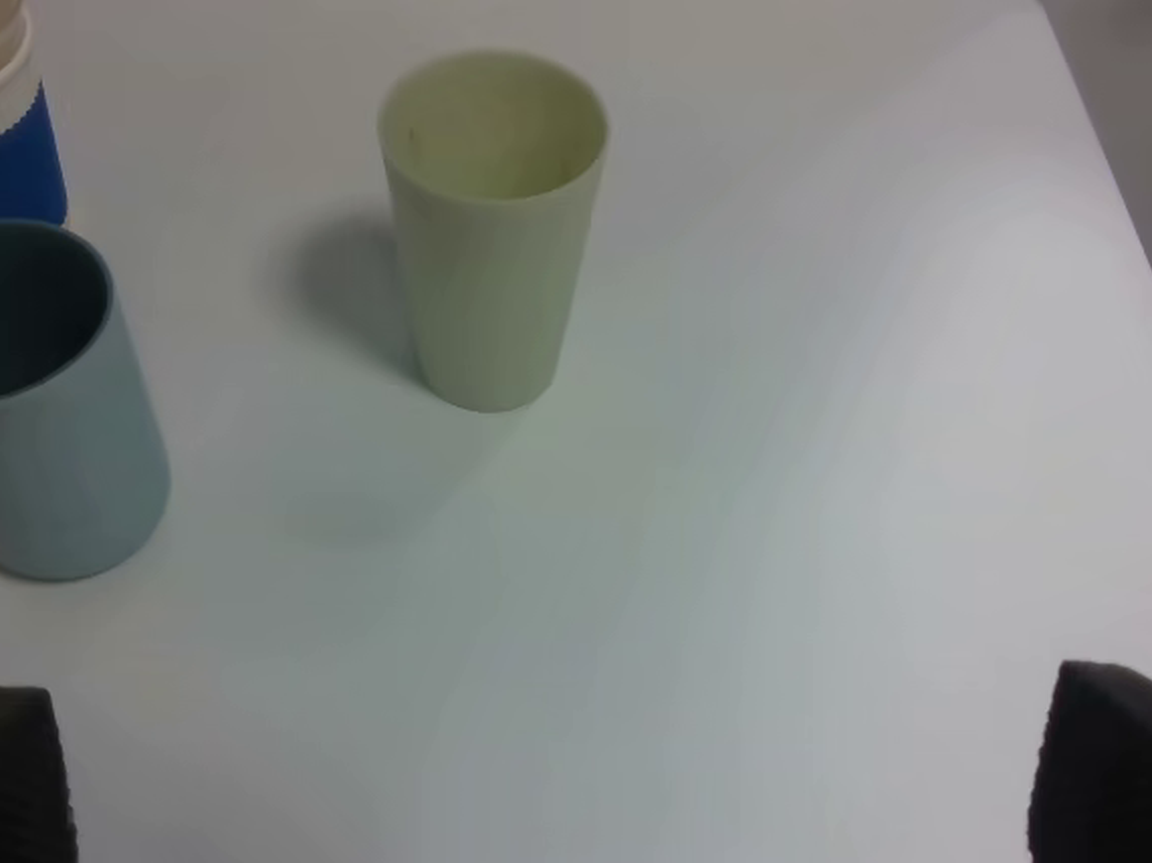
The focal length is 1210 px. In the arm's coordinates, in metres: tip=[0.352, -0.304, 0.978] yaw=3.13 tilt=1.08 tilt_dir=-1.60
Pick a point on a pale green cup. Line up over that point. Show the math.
Pale green cup: pixel (493, 138)
Where the gripper would land: below the image
Error right in the image ≈ -0.010 m
Error up in the image ≈ 0.302 m
Image right, in the arm's axes = (cos(yaw), sin(yaw)) = (cos(3.13), sin(3.13)) = (-1.000, 0.012)
Image up, in the arm's axes = (-sin(yaw), cos(yaw)) = (-0.012, -1.000)
Move = error right * image right + error up * image up = -0.010 * (-1.000, 0.012) + 0.302 * (-0.012, -1.000) = (0.006, -0.302) m
New position = tip + move = (0.352, -0.304) + (0.006, -0.302) = (0.358, -0.606) m
Length of the move = sqrt(0.006^2 + (-0.302)^2) = 0.302 m
Lined up before the move (within 0.02 m)? 0.302 >= 0.02, so no
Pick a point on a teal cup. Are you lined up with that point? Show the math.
Teal cup: pixel (35, 325)
Where the gripper would land: below the image
Error right in the image ≈ -0.152 m
Error up in the image ≈ 0.231 m
Image right, in the arm's axes = (cos(yaw), sin(yaw)) = (cos(3.13), sin(3.13)) = (-1.000, 0.012)
Image up, in the arm's axes = (-sin(yaw), cos(yaw)) = (-0.012, -1.000)
Move = error right * image right + error up * image up = -0.152 * (-1.000, 0.012) + 0.231 * (-0.012, -1.000) = (0.149, -0.233) m
New position = tip + move = (0.352, -0.304) + (0.149, -0.233) = (0.501, -0.537) m
Length of the move = sqrt(0.149^2 + (-0.233)^2) = 0.277 m
Lined up (within 0.02 m)? 0.277 >= 0.02, so no
